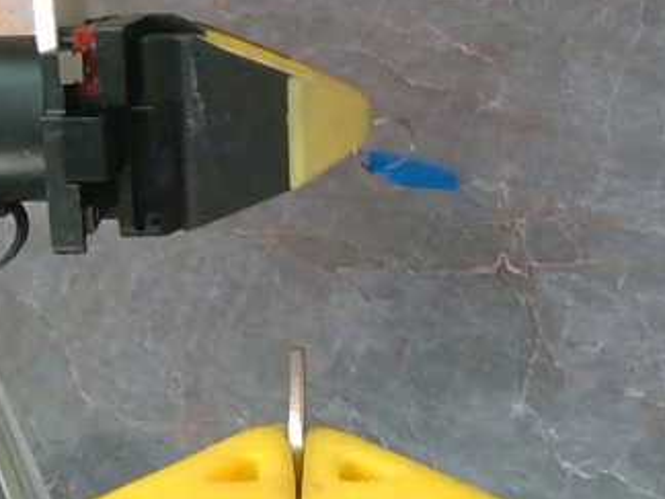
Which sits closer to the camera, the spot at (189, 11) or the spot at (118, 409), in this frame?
the spot at (118, 409)
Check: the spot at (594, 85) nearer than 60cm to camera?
yes
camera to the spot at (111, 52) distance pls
22.8cm
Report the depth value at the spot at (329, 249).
35.9cm
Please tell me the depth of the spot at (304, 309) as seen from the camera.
35.8cm
